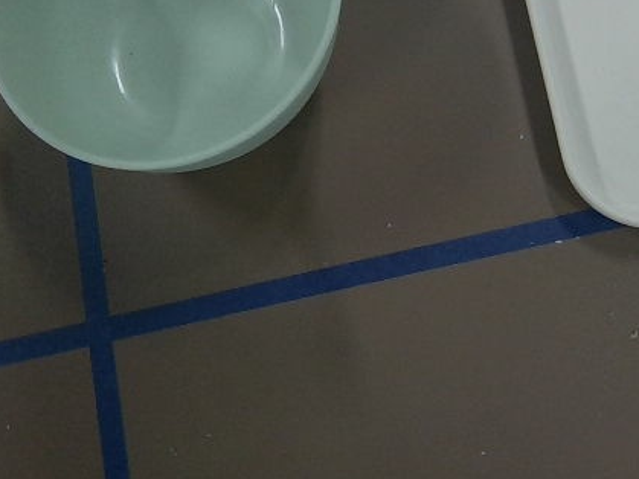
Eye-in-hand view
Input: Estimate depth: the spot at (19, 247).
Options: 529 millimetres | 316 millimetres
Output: 316 millimetres
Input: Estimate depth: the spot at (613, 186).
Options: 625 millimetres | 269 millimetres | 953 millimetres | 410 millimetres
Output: 269 millimetres
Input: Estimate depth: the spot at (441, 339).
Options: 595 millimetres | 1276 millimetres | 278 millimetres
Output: 278 millimetres
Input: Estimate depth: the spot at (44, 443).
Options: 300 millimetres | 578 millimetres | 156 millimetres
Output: 300 millimetres
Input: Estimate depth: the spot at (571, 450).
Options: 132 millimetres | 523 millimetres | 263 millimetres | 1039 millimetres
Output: 263 millimetres
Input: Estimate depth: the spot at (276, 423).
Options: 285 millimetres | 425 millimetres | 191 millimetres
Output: 285 millimetres
